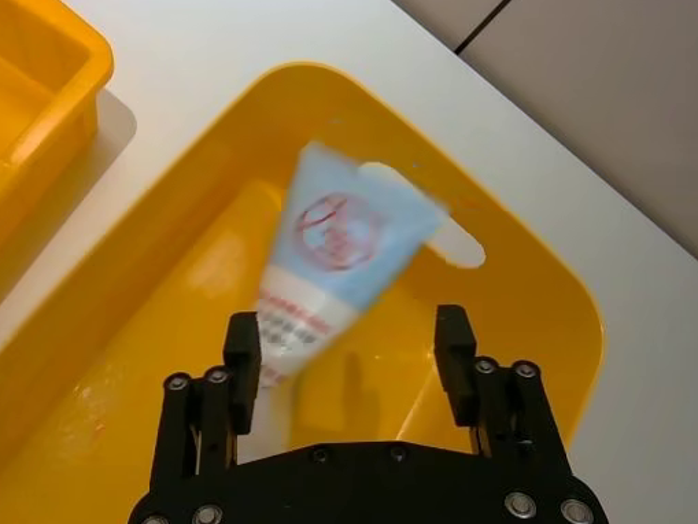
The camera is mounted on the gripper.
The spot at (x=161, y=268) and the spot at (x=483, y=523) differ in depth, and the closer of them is the spot at (x=483, y=523).
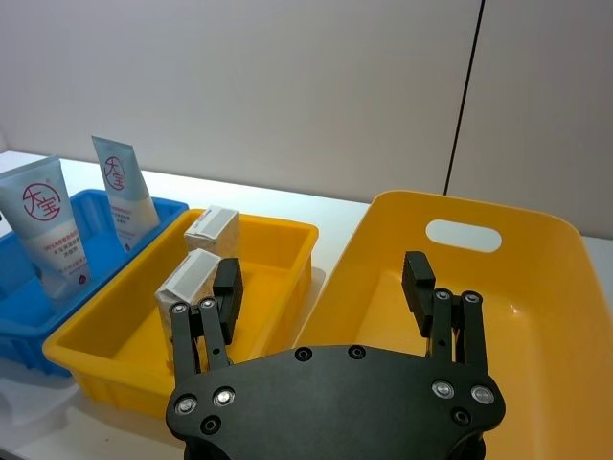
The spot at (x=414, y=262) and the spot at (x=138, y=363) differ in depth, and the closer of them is the spot at (x=414, y=262).
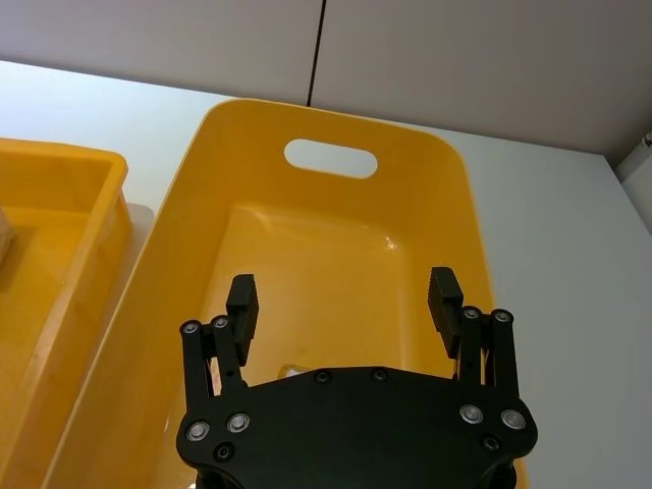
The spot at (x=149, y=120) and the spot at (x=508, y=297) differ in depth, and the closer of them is the spot at (x=508, y=297).
